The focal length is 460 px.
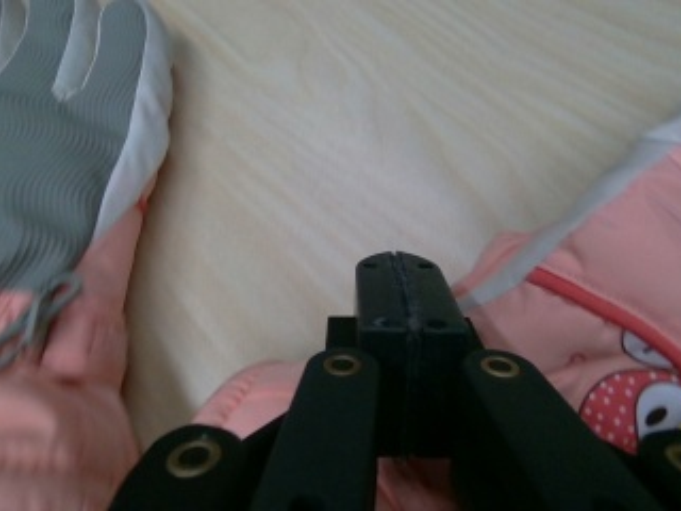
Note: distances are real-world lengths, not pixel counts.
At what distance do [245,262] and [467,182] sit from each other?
0.081 metres

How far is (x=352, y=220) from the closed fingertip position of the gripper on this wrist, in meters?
0.050

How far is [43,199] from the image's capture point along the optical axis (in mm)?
129

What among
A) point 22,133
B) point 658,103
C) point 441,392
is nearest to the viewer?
point 441,392

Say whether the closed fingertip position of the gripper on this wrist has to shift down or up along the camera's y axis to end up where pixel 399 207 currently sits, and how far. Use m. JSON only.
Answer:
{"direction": "up", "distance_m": 0.025}

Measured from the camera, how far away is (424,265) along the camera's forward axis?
107 mm

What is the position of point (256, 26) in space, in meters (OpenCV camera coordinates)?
(-0.035, -0.096, 0.195)

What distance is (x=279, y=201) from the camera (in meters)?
0.163

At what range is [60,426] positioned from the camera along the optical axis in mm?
99

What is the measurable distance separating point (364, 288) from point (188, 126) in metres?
0.120

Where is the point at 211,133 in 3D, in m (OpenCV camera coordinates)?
(-0.049, -0.047, 0.176)

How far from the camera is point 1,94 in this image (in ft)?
0.480

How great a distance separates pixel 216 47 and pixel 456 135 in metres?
0.106

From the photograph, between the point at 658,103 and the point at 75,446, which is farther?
the point at 658,103

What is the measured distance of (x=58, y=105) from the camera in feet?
0.490

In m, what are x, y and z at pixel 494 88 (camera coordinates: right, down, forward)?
(0.058, -0.063, 0.173)

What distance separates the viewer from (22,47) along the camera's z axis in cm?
16.2

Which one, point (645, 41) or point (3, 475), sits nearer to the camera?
point (3, 475)

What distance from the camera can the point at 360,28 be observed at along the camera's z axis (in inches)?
7.46

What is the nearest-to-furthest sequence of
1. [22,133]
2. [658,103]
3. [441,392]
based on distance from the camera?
[441,392] → [22,133] → [658,103]

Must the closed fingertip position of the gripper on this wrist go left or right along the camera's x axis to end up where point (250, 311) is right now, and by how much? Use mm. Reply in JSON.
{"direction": "left", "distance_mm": 39}

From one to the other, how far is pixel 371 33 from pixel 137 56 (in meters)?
0.090

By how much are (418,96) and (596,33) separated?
7.6cm

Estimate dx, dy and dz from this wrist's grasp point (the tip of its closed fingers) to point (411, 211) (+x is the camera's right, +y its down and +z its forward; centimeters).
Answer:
(1.4, -2.3, 4.5)

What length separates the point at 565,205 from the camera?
0.503 ft

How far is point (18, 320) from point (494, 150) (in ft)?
0.497

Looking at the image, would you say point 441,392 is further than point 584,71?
No
